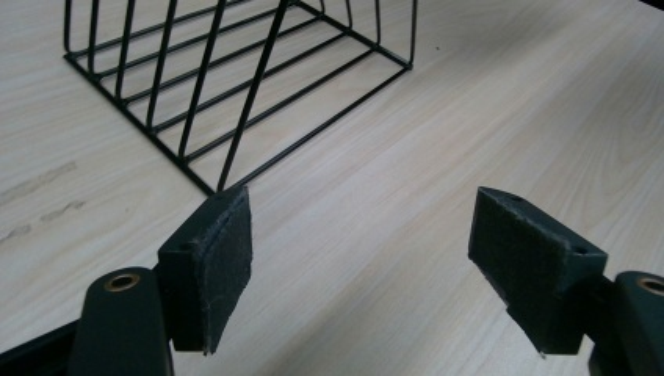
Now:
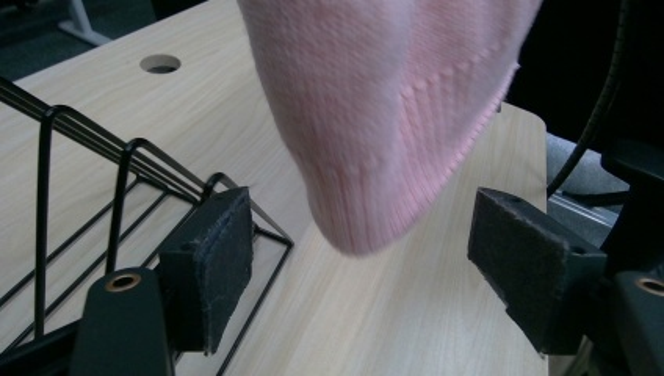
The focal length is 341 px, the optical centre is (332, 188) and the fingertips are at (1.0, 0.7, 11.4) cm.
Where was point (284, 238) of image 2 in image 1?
[406, 62]
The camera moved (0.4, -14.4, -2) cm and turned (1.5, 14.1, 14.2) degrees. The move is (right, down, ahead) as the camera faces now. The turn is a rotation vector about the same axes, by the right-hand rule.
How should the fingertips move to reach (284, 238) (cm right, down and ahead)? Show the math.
Match in image 1: (406, 62)
Lens distortion: small
With the camera's turn undone = (406, 62) rotated by (-1.5, -14.1, -14.2) degrees = (290, 70)
Disparity in y = 70 − 238 = -168 px
Pixels from centre = 70 − 188 = -118 px
Depth = (focal length × move down − pixels from centre × move ahead) / disparity = (341 × (-14.4) − (-118) × (-2)) / (-168) = (-4910.4 − 236) / (-168) = -5146.4 / (-168) = 30.6 cm
Right of the camera = (x − centre x) × depth / focal length = (284 − 332) × 30.6 / 341 = -4.3 cm
Down from the camera = (y − centre y) × depth / focal length = (238 − 188) × 30.6 / 341 = 4.5 cm
Offset = (right, down, depth) − fingertips = (-4.3, 4.5, 30.6) − (1.0, 0.7, 11.4) = (-5.3, 3.8, 19.2) cm
Is that point where the fingertips would close? no
